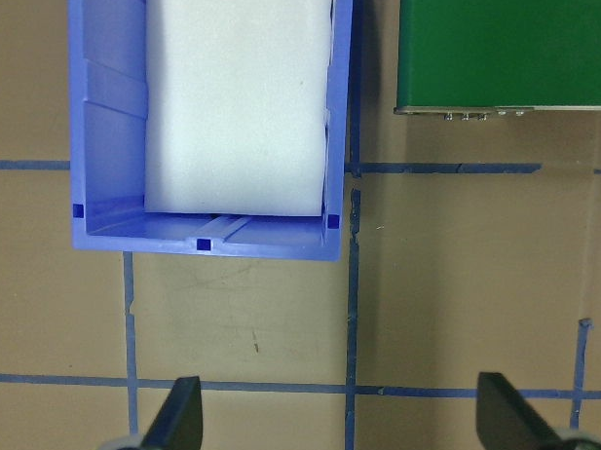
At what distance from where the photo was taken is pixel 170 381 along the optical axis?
49.4 cm

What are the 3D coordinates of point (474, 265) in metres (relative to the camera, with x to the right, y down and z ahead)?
(0.176, 0.041, 0.455)

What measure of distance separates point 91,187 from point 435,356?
0.37 m

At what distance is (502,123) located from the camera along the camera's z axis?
434mm

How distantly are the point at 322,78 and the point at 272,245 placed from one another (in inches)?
6.92

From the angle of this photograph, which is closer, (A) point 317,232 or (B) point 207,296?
(A) point 317,232

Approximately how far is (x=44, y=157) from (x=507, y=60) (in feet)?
1.48

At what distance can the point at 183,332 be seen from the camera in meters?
0.48

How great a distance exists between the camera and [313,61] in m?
0.41

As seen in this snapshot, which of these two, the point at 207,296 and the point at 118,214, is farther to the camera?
the point at 207,296

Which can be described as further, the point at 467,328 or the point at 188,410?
the point at 467,328

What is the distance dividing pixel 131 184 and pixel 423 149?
279mm

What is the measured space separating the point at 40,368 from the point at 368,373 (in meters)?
0.36

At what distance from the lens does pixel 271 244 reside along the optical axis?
331 mm

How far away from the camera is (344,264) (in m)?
0.46

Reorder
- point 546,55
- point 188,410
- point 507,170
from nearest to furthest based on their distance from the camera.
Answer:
1. point 188,410
2. point 546,55
3. point 507,170

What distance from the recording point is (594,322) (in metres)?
0.46

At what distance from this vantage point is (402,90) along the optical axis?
1.210 ft

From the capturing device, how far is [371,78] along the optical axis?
1.433ft

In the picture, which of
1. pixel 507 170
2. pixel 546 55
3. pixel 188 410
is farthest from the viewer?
pixel 507 170

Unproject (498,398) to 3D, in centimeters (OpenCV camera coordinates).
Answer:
(5.5, 4.8, 12.5)

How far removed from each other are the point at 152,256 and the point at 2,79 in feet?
0.78

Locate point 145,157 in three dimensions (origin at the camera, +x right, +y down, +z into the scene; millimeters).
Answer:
(-148, -65, 430)
